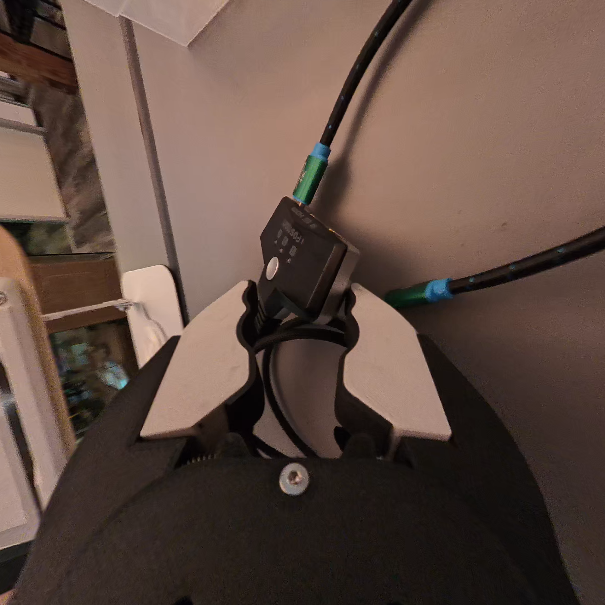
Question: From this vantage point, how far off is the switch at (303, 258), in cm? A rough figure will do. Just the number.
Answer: 12

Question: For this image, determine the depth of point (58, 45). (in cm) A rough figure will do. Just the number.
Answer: 205

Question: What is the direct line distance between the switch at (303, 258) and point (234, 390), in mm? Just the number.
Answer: 73

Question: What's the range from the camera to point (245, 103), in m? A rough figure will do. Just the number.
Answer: 0.19

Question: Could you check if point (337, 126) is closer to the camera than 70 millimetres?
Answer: no

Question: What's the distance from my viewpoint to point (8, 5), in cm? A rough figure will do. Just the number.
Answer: 136

